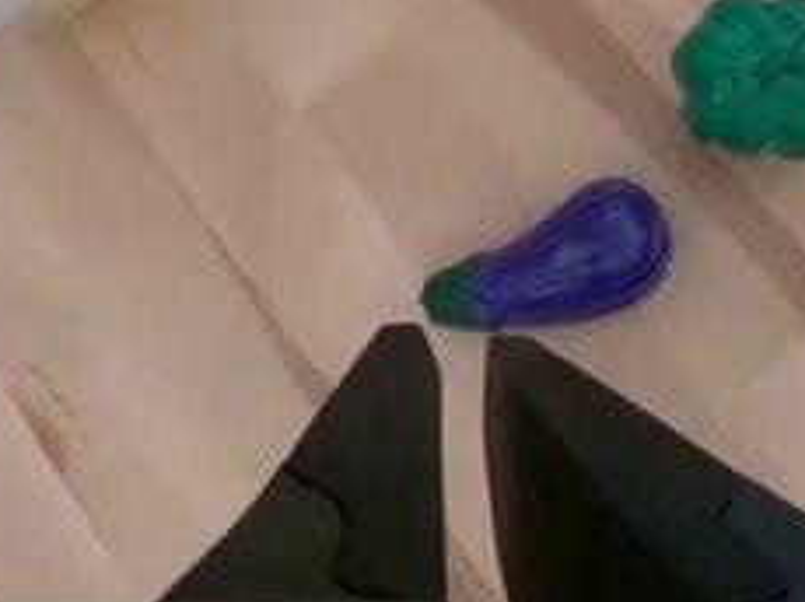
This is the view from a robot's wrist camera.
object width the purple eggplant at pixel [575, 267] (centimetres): 3
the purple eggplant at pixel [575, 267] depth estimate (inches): 12
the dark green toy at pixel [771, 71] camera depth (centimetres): 29
